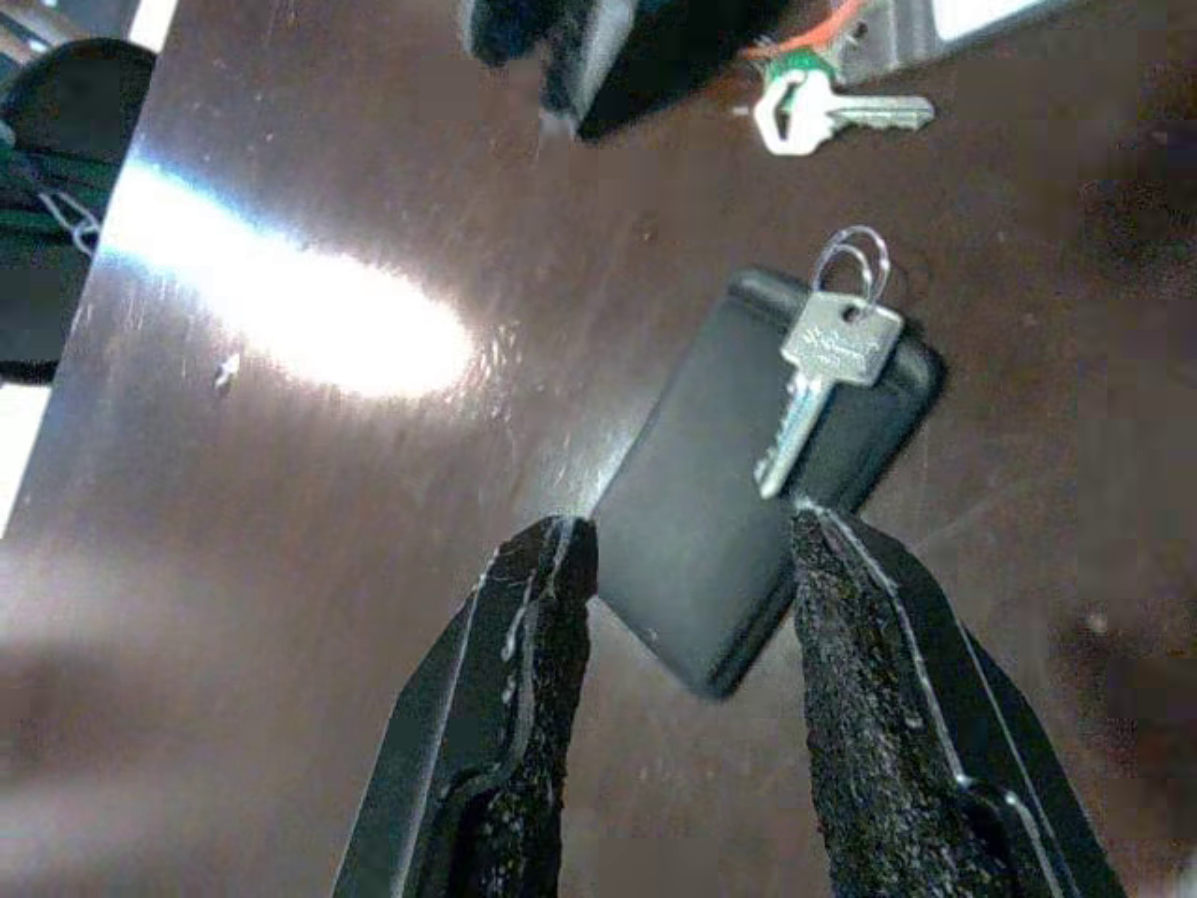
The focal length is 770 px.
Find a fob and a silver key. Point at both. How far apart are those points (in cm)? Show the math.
Fob: at (696, 571), depth ≈ 19.3 cm
Silver key: at (842, 337), depth ≈ 17.5 cm
Offset in the image plane ≈ 6.5 cm
Depth offset = 19.3 - 17.5 = 1.8 cm
Distance = √(offset in the image plane² + depth offset²) = √(6.5² + 1.8²) = 6.7 cm
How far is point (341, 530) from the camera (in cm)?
30.4
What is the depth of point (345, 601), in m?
0.293
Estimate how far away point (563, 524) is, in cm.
10.5
